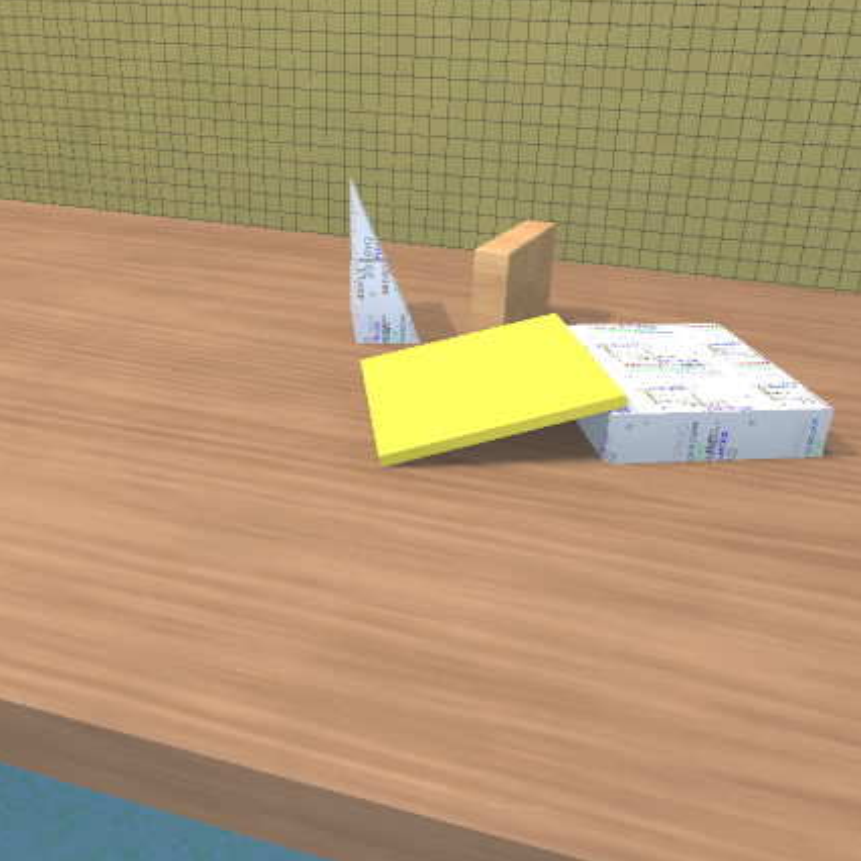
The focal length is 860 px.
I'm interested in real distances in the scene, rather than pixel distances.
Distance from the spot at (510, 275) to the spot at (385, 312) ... 3 inches
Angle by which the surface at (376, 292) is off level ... 90 deg
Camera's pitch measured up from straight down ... 64 deg
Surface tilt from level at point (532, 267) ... 90 deg
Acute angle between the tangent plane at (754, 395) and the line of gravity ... 90 deg
